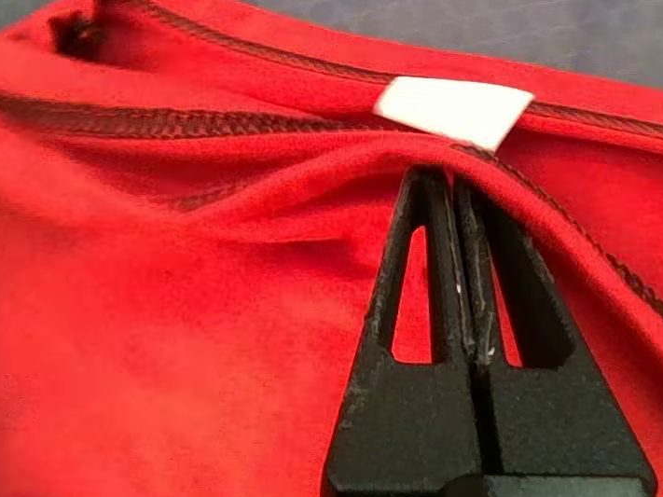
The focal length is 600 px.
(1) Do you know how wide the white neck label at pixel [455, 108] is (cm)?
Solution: It's about 1.2 cm across.
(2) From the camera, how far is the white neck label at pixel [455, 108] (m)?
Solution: It's roughly 0.118 m from the lens.
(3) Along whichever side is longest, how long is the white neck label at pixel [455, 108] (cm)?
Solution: I'd guess 2.7 cm.
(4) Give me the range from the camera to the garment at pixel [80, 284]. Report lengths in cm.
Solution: The camera is 13.4 cm from the garment at pixel [80, 284].
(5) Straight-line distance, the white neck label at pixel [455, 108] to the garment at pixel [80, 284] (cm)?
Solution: They're about 9.2 cm apart.
